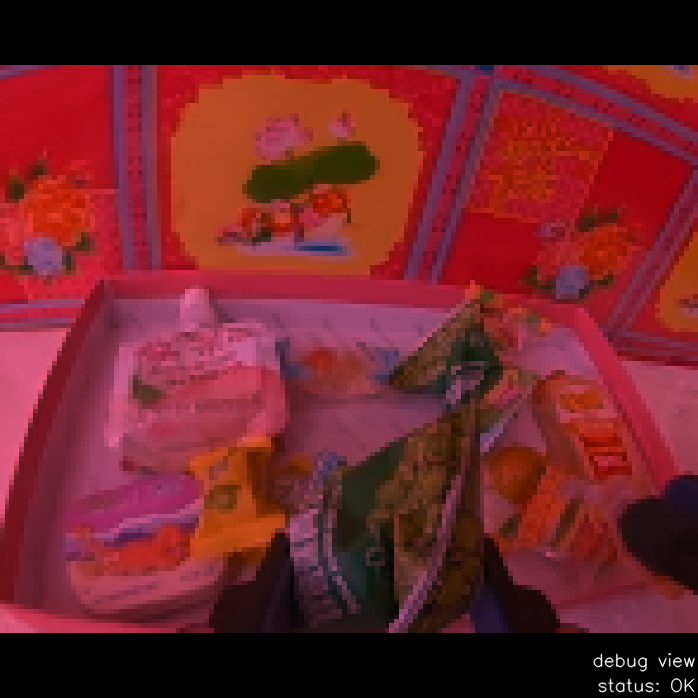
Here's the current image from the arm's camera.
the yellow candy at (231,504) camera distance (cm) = 14.2
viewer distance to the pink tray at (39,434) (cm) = 15.7
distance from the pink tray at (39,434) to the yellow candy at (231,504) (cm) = 8.7
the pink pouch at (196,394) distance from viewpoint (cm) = 17.5
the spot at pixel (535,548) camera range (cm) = 17.8
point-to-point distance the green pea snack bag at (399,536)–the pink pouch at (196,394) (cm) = 11.2
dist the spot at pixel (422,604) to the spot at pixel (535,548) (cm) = 12.3
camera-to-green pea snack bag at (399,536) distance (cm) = 8.9
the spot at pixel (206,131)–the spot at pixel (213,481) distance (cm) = 14.4
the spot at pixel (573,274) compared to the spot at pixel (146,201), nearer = spot at pixel (146,201)
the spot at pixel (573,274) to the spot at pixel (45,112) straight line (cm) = 28.7
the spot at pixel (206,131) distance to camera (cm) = 18.7
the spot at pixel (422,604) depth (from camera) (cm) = 7.9
